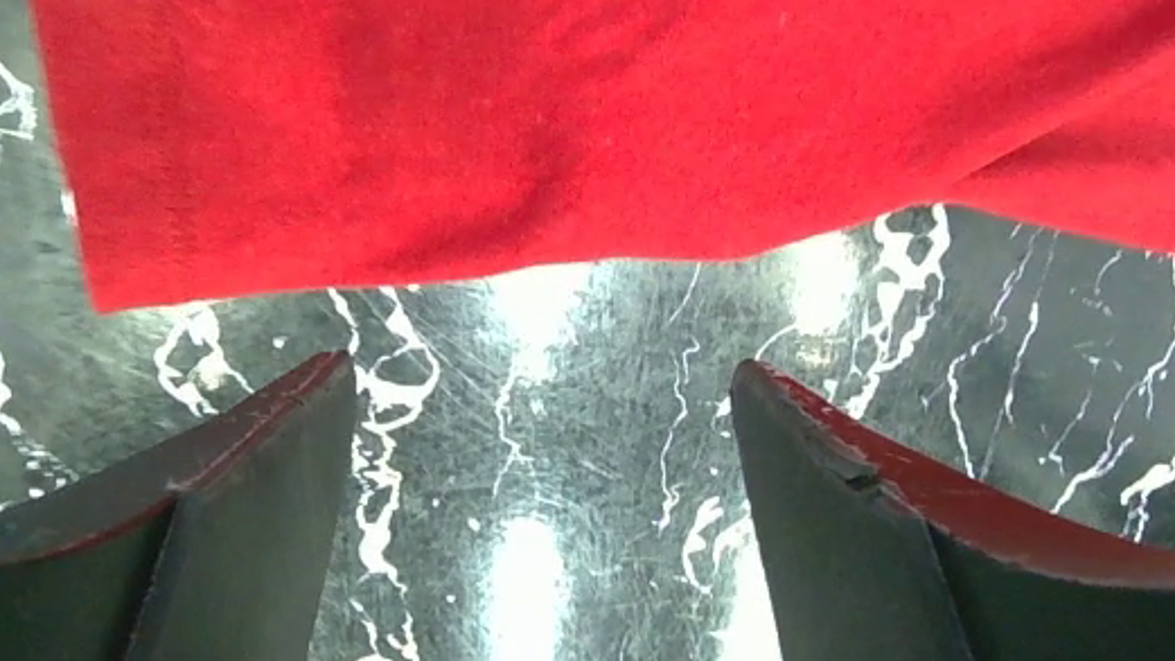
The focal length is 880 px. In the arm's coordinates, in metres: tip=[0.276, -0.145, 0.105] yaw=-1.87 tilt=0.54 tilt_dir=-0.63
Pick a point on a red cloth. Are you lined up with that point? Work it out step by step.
Red cloth: pixel (429, 1)
Where the gripper would land: (485, 231)
Offset right in the image ≈ -0.012 m
Offset up in the image ≈ 0.057 m
Image right, in the arm's axes = (cos(yaw), sin(yaw)) = (cos(-1.87), sin(-1.87)) = (-0.295, -0.956)
Image up, in the arm's axes = (-sin(yaw), cos(yaw)) = (0.956, -0.295)
Move = offset right × image right + offset up × image up = -0.012 × (-0.295, -0.956) + 0.057 × (0.956, -0.295) = (0.058, -0.005) m
Goal = tip + move = (0.276, -0.145) + (0.058, -0.005) = (0.334, -0.150) m
Distance to move = √(0.058² + (-0.005)²) = 0.058 m
Lined up (within 0.02 m)? 0.058 ≥ 0.02, so no
